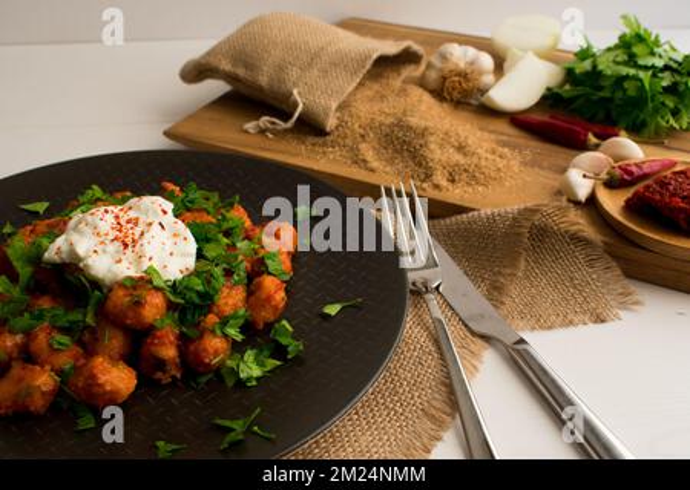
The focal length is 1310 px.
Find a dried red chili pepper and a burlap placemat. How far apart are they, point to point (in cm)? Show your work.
Dried red chili pepper: pixel (557, 132), depth ~ 84.8 cm
Burlap placemat: pixel (523, 294), depth ~ 69.9 cm
Gap in the image plane ~ 10.8 cm
Depth gap = 84.8 - 69.9 = 14.9 cm
Distance = sqrt(gap in the image plane**2 + depth gap**2) = sqrt(10.8**2 + 14.9**2) = 18.4 cm
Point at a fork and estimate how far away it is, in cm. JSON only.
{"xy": [427, 287], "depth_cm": 68.3}
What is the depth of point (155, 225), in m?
0.625
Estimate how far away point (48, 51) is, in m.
1.061
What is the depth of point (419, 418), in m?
0.618
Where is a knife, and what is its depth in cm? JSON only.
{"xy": [528, 362], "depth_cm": 63.6}
